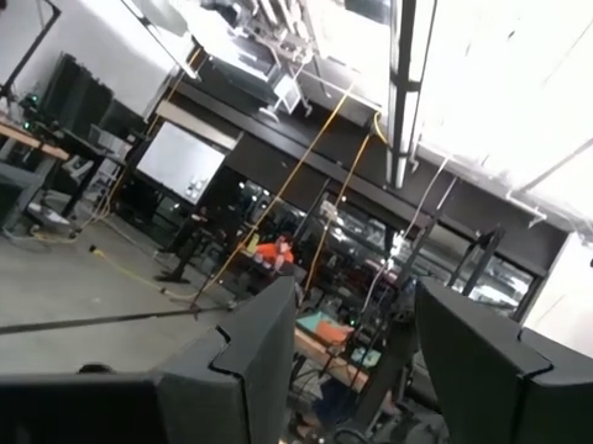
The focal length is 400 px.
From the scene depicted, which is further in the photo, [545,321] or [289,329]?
[545,321]

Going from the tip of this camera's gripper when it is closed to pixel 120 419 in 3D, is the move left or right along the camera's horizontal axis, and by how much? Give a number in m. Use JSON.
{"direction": "left", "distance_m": 0.032}

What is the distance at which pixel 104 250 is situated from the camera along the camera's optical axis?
13.701 ft

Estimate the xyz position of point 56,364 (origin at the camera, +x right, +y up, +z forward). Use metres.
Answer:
(-1.244, -0.740, 2.123)

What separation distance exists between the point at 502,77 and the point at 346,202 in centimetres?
241.2

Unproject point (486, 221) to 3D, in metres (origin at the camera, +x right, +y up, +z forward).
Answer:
(2.317, 0.008, 4.753)

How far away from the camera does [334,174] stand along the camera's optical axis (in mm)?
5073

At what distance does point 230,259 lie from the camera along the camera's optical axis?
14.468 feet

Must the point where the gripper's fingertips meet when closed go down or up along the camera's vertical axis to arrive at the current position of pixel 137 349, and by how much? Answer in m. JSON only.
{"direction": "down", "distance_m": 0.836}

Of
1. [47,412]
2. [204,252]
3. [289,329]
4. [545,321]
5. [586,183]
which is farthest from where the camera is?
[204,252]

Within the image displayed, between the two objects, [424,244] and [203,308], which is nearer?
[203,308]

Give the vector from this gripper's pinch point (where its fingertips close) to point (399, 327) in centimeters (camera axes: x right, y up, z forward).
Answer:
(17.9, -18.0, 63.7)

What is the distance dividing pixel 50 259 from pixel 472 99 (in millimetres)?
3780

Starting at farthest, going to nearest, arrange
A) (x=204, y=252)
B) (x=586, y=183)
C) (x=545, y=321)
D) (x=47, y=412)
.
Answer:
(x=204, y=252) → (x=545, y=321) → (x=586, y=183) → (x=47, y=412)

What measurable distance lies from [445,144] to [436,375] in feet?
15.68

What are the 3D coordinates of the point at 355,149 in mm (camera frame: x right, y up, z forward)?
(756, 926, 5111)

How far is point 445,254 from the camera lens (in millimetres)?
4790

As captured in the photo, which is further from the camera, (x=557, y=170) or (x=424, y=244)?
(x=424, y=244)

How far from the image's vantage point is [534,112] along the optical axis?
3.14 metres

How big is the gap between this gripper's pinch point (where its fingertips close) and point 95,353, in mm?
2711

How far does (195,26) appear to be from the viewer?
443.9 cm

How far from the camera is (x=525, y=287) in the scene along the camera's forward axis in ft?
15.14

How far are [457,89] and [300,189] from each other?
229.0cm

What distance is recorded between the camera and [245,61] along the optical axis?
14.911 ft

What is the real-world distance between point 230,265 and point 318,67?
7.972ft

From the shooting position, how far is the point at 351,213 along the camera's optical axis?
4.99 meters

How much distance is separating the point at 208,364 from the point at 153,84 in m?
5.82
